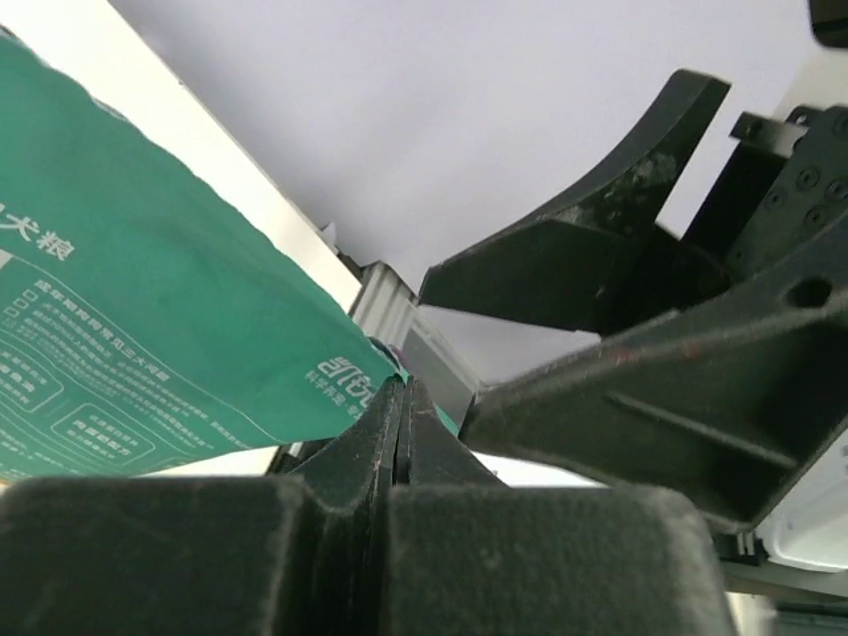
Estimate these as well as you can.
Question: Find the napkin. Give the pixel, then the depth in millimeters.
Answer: can't see any napkin

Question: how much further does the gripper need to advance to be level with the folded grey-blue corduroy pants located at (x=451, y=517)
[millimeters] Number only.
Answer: folded grey-blue corduroy pants not found

